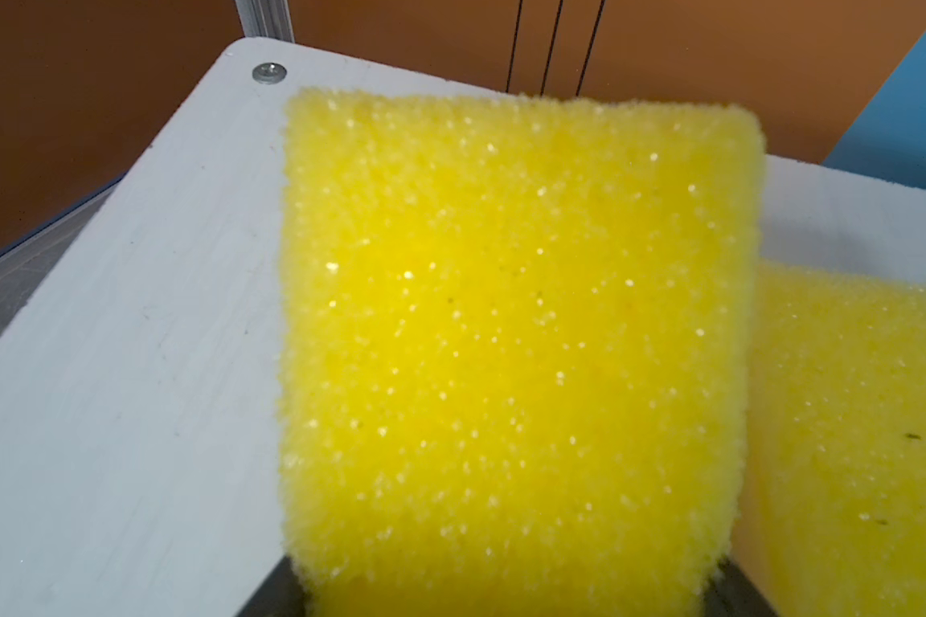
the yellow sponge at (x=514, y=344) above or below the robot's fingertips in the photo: above
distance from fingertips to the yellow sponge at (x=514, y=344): 48 mm
